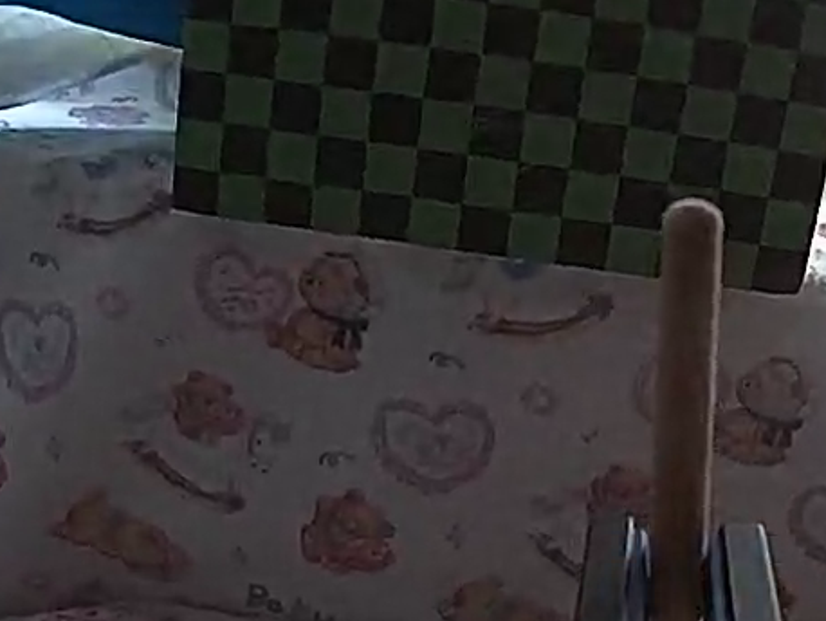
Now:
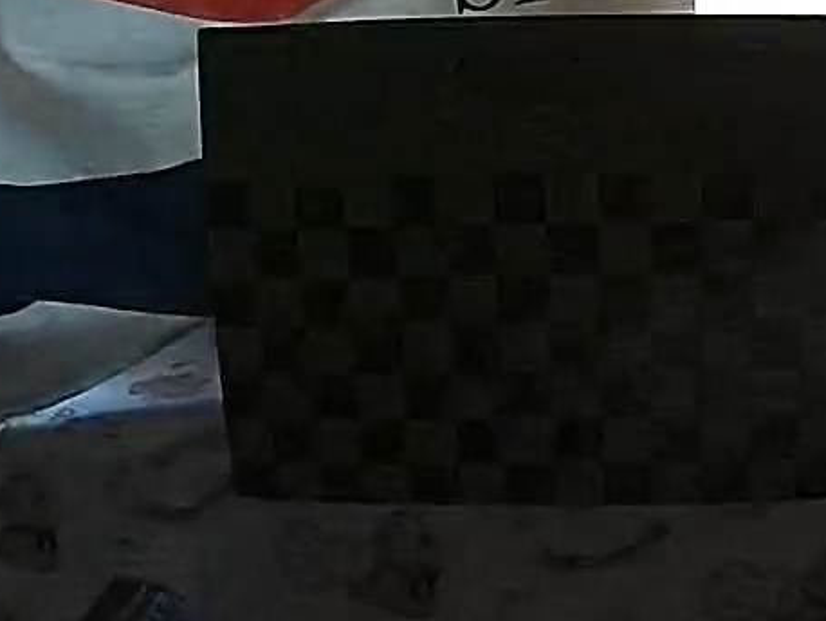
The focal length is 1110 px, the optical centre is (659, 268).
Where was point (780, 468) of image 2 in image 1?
[740, 252]
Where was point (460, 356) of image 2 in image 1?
[436, 82]
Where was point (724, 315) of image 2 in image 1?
[712, 82]
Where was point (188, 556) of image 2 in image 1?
[107, 276]
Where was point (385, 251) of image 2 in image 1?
out of view
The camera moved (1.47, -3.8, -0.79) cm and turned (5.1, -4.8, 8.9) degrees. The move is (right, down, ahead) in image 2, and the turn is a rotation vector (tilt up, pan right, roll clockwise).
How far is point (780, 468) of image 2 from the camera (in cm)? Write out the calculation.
In image 1: (740, 252)
Lens distortion: small
With the camera's turn undone = (740, 252) rotated by (-5.1, 4.8, -8.9) degrees = (838, 331)
Disparity in y = 331 - 468 = -137 px
Pixels from centre = 331 - 268 = 63 px
Depth = (focal length · move down - pixels from centre · move ahead) / disparity = (1110 · (-3.8) - 63 · (-0.79)) / (-137) = (-4218 - (-49.77)) / (-137) = -4168.23 / (-137) = 30.4 cm
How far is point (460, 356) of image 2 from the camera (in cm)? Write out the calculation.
In image 1: (436, 82)
Lens distortion: small
With the camera's turn undone = (436, 82) rotated by (-5.1, 4.8, -8.9) degrees = (515, 212)
Disparity in y = 212 - 356 = -144 px
Pixels from centre = 212 - 268 = -56 px
Depth = (focal length · move down - pixels from centre · move ahead) / disparity = (1110 · (-3.8) - (-56) · (-0.79)) / (-144) = (-4218 - 44.24) / (-144) = -4262.24 / (-144) = 29.6 cm
